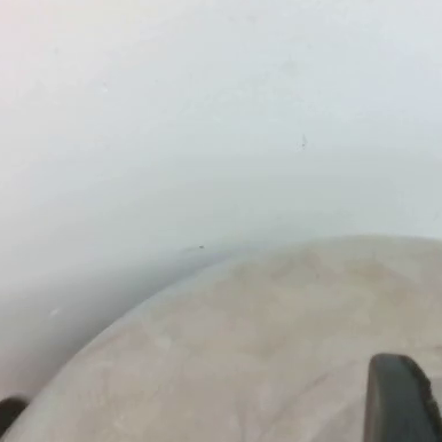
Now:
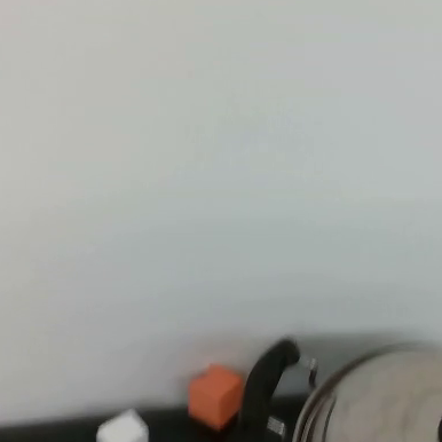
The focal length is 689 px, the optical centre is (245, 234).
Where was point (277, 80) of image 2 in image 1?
out of view
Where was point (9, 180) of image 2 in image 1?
out of view
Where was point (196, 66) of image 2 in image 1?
out of view
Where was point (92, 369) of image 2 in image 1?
out of view
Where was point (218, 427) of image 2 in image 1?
out of view
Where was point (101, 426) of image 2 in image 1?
out of view
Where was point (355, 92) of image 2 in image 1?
out of view
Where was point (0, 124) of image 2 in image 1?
out of view
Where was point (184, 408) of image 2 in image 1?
out of view
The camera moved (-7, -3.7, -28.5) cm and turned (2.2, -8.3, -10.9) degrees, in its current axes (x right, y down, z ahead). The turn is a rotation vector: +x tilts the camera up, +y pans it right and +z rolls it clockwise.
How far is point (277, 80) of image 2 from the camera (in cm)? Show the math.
In image 1: out of view, so can't triangulate
Estimated depth ~ 46.6 cm
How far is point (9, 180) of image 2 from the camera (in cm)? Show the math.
In image 1: out of view, so can't triangulate
Estimated depth ~ 48.6 cm
